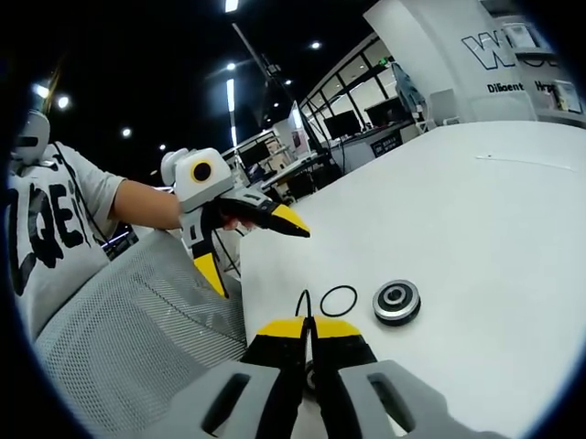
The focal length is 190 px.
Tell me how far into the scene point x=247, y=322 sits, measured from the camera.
Somewhere near 22.9 centimetres.
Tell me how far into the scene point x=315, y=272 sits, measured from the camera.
Somewhere near 26.6 centimetres.
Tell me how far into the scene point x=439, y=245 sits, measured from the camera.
Somewhere near 18.3 centimetres.
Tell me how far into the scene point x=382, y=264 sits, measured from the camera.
Somewhere near 21.1 centimetres.
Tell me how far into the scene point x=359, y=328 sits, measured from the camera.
Somewhere near 15.1 centimetres.
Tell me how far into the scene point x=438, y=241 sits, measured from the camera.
Somewhere near 18.8 centimetres.
